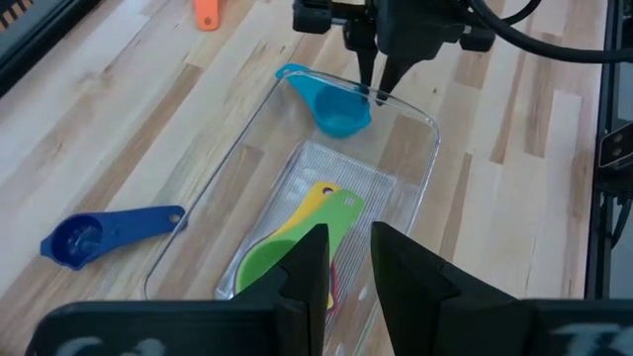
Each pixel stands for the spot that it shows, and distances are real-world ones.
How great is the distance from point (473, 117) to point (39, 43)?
0.603 meters

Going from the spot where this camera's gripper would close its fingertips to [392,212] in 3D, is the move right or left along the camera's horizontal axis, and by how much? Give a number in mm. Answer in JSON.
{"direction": "right", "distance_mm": 70}

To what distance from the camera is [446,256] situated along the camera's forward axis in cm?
33.4

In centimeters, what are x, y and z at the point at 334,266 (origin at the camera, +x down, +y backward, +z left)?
(8.8, -33.1, -1.6)

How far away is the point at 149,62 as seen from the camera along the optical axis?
447 mm

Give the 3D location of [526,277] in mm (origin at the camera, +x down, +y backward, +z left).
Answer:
(98, -324, -211)

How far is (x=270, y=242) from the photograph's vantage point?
0.274 meters

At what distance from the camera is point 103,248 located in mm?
318

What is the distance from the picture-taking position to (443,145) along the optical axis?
0.387m

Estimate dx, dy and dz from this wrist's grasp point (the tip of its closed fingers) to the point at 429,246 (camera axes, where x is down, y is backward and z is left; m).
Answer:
(0.050, -0.229, -0.106)

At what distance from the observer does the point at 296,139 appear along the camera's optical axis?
1.289 feet

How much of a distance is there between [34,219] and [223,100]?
0.253 meters

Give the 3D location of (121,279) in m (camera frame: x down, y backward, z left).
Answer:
(0.102, -0.330, 0.206)

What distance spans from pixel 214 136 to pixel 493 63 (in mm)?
386

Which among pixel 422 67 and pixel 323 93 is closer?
pixel 323 93

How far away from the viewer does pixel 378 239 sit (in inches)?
3.70

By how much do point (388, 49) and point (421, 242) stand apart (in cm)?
19.9

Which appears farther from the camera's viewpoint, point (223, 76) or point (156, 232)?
point (223, 76)

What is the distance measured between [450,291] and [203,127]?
15.47 inches

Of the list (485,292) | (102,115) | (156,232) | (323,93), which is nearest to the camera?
(485,292)

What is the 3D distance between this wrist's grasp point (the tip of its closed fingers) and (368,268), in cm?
23.5

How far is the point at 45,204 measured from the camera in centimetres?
36.3

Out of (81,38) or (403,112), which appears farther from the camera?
(81,38)

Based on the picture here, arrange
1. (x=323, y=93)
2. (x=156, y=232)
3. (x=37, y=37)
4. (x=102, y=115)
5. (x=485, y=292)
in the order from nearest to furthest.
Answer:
(x=485, y=292), (x=156, y=232), (x=323, y=93), (x=102, y=115), (x=37, y=37)

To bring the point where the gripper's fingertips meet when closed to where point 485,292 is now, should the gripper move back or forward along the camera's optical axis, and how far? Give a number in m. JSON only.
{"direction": "back", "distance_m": 0.049}

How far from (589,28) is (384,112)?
13.51 inches

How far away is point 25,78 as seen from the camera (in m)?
0.437
